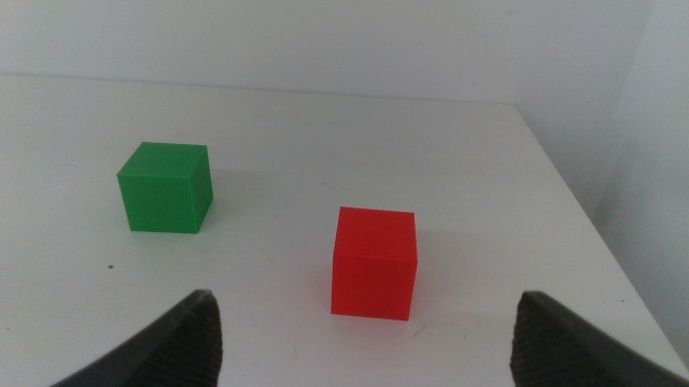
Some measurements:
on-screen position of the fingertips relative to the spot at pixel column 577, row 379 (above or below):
above
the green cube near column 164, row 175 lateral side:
left
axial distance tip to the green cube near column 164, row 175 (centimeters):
22.8
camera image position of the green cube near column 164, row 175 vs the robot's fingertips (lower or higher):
higher
